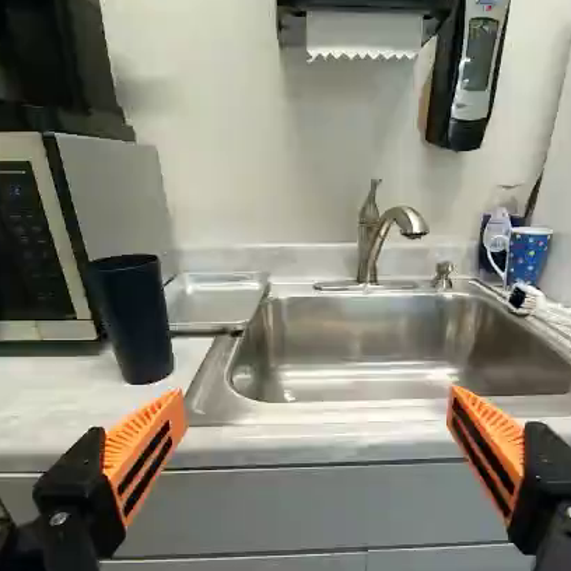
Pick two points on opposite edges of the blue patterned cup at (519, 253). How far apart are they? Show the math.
Real size: about 12.8 cm
Edges: (513, 283), (525, 227)
Apparent size = sqrt((525 - 513)^2 + (283 - 227)^2) = 57 px
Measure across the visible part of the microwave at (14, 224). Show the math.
Real size: about 29.9 cm
Edges: (13, 133), (16, 340)
Apparent size = sqrt((16 - 13)^2 + (340 - 133)^2) = 207 px
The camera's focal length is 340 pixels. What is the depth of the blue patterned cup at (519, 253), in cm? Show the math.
Depth = focal length * real size / apparent size = 340 * 12.8 / 57 = 76.4 cm
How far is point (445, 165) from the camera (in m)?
0.837
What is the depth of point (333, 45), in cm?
57.3
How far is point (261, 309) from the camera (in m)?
0.709
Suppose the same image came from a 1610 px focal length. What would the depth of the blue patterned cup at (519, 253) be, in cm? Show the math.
Depth = focal length * real size / apparent size = 1610 * 12.8 / 57 = 361.5 cm
